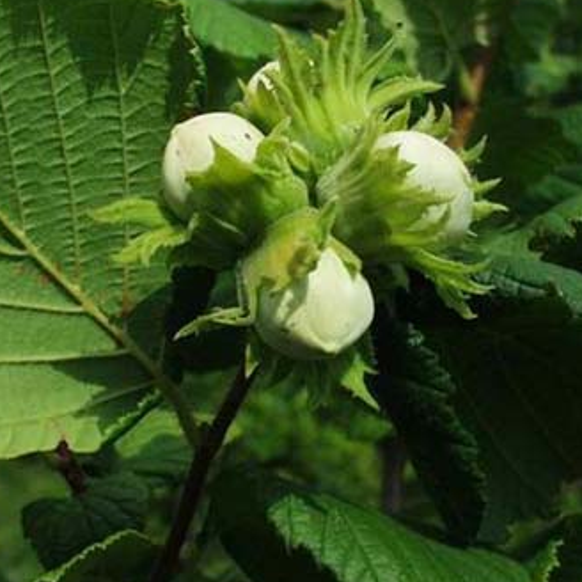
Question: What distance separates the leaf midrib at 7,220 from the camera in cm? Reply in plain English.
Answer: Around 29.6 cm.

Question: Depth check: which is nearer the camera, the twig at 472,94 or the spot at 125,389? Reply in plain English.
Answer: The spot at 125,389 is in front.

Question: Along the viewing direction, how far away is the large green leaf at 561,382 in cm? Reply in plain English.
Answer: 30.6 cm.

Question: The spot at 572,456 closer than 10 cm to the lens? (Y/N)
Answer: N

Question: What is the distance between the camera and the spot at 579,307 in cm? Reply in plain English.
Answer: Estimated at 28.2 cm.

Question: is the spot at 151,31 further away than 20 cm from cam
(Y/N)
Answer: Y

